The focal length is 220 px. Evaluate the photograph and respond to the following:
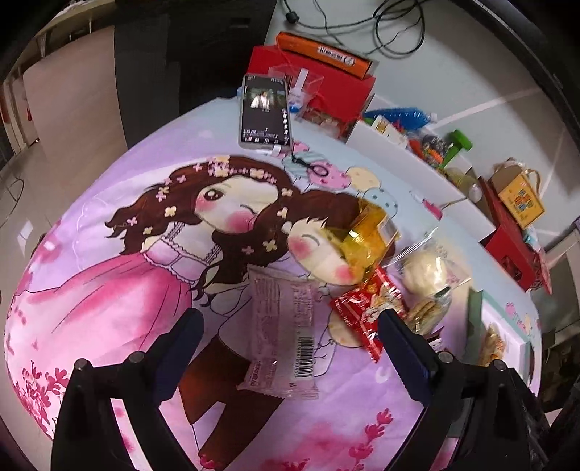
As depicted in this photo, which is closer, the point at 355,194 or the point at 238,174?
the point at 238,174

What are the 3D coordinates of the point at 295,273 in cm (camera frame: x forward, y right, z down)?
(20.8, 0.6, 2.2)

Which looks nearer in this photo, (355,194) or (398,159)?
(355,194)

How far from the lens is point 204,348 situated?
158 mm

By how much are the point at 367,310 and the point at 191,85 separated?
522 millimetres

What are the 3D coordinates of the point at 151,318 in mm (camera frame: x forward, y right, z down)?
(154, -115, 58)

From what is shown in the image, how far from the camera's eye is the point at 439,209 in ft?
1.169

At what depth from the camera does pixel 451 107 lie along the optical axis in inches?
16.92

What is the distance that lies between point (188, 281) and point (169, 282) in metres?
0.018

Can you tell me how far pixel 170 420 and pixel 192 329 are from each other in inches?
4.40

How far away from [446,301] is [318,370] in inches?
5.73

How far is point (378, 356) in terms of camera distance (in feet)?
0.556

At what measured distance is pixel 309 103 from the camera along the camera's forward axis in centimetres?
45.3

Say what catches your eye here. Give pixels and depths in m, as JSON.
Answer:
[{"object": "pale pink packet", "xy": [281, 335], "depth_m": 0.149}]

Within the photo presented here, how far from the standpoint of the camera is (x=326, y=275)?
21.6 cm

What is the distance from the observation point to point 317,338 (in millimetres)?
186

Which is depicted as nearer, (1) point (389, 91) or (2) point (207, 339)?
(2) point (207, 339)

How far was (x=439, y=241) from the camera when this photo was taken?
305mm
